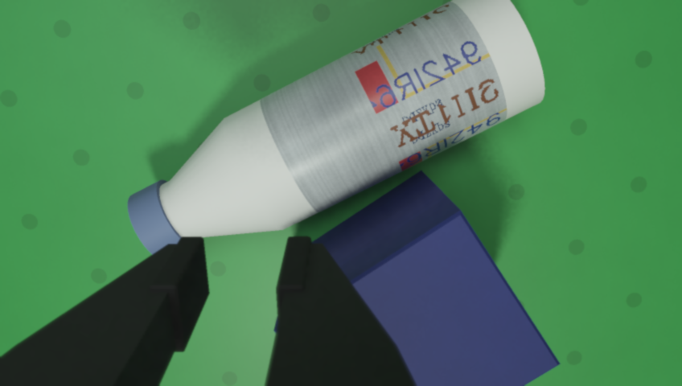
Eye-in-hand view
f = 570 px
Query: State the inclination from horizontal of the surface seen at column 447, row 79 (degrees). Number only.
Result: 2
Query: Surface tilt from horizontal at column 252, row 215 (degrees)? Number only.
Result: 37
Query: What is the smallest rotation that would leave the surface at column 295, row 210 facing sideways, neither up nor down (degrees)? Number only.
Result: 44
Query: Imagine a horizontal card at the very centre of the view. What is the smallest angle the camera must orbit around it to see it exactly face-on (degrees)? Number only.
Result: 11
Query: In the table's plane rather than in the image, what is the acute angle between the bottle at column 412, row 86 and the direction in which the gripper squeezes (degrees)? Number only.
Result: 26
